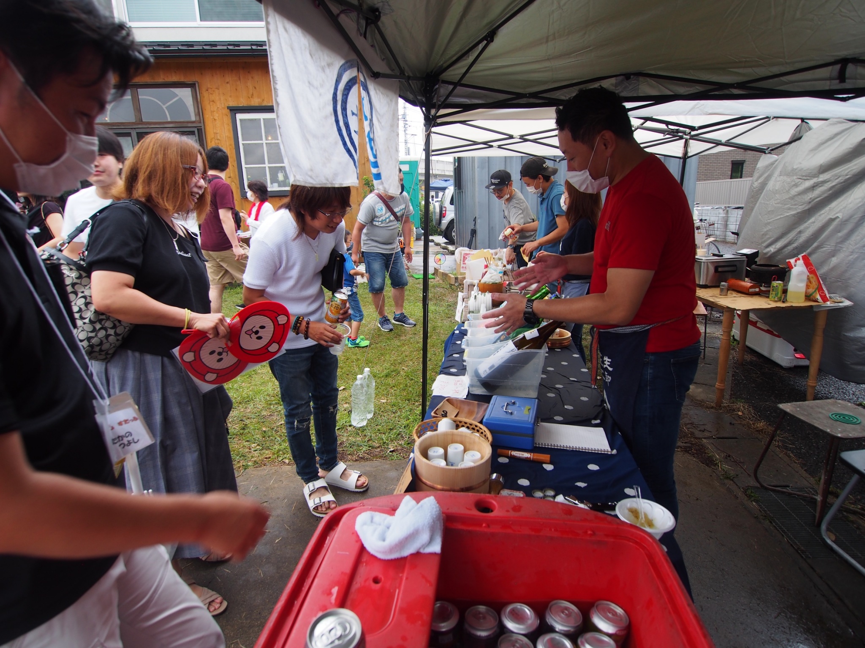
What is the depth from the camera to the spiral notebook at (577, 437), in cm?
170.0
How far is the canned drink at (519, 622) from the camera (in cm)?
87.5
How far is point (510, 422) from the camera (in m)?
1.625
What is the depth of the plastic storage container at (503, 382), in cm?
208.4
